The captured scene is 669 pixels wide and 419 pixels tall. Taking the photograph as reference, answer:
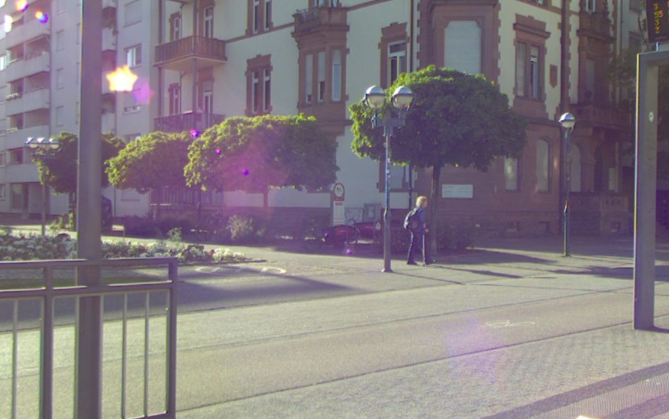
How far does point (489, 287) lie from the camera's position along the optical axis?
511 inches

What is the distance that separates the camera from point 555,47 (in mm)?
33245

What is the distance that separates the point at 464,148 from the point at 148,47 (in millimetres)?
30406

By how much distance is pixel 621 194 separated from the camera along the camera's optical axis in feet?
110

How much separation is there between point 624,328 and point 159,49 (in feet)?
122

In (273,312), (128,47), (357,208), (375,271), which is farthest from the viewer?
(128,47)

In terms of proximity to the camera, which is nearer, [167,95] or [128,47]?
[167,95]

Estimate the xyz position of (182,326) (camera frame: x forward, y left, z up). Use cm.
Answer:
(868, 177, -130)

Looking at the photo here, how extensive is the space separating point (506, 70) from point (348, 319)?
23690mm

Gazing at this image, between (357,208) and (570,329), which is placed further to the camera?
(357,208)

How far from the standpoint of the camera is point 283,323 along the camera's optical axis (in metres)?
8.61

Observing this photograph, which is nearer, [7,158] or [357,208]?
[357,208]

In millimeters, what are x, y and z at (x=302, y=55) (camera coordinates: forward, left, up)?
(35001, 1476, 6854)

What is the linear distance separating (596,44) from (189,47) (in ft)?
65.5

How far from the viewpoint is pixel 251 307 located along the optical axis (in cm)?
1074

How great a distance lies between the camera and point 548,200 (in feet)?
108

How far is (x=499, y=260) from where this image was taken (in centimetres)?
1906

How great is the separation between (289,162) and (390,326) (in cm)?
1804

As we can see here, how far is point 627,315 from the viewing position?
29.1 ft

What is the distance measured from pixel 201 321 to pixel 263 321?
80 centimetres

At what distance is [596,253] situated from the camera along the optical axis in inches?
847

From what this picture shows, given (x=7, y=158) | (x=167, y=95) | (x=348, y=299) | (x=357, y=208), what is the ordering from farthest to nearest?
(x=7, y=158) → (x=167, y=95) → (x=357, y=208) → (x=348, y=299)

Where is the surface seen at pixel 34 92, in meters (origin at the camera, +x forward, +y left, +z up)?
(58.24, 23.49, 8.77)
